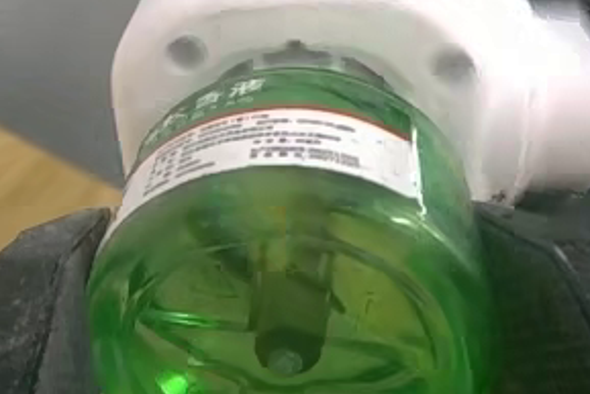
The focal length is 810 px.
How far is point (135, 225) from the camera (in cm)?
8.5
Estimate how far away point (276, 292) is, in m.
0.09
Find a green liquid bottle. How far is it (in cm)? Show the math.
Pixel: (290, 317)
Edges: (92, 276), (482, 276)
Span in the image = 482 - 92 = 390 px
Physical span ≈ 4.1 cm
Distance from the camera = focal length · physical span / span in the image = 810 · 4.1 / 390 = 8.5 cm
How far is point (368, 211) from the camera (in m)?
0.08
